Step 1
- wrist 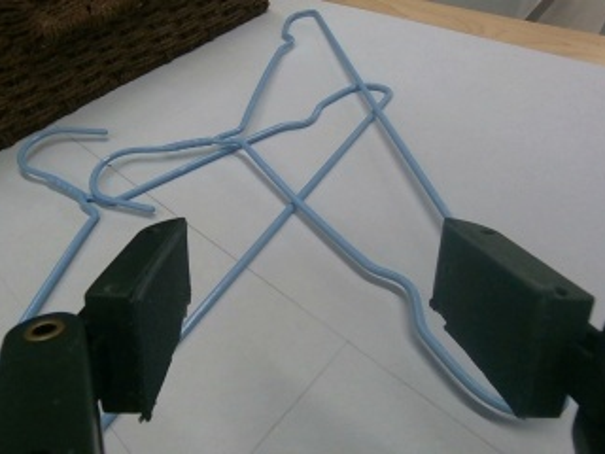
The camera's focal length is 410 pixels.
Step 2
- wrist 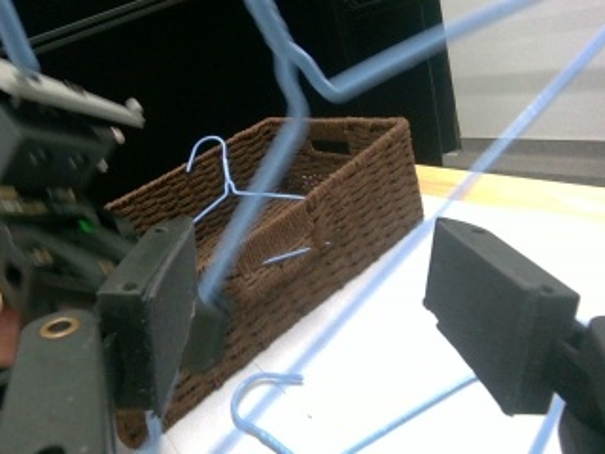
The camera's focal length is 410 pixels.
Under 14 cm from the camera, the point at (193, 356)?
no
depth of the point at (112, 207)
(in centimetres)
50.3
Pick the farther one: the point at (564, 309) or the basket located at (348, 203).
basket located at (348, 203)
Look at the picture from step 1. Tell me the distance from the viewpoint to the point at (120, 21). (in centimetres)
31.7
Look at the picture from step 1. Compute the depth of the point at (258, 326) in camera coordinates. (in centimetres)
19.0
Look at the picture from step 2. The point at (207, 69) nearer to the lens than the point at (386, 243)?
no
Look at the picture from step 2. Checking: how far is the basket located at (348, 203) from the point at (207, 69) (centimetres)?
101.1
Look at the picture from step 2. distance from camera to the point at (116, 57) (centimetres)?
107.5
